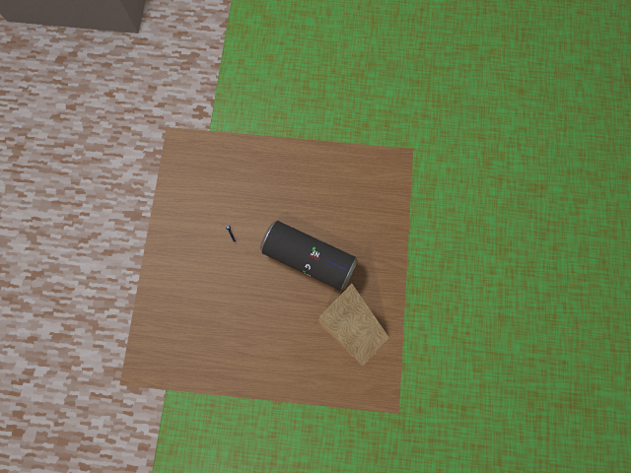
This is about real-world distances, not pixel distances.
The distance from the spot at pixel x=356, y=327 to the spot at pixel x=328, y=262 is 0.096 meters.
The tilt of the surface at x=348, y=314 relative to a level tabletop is 55 deg.
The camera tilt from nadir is 14 deg.
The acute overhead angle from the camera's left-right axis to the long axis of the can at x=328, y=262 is 26 deg.
